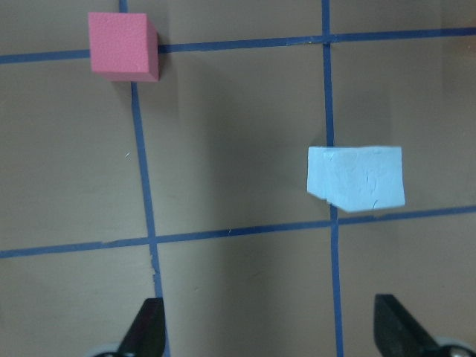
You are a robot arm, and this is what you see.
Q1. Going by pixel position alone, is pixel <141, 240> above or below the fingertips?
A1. above

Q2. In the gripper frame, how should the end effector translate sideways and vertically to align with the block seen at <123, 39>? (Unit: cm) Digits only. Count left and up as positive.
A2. (13.5, 18.0)

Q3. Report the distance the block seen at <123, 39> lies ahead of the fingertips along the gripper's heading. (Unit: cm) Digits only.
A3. 21.7

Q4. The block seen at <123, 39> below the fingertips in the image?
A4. no

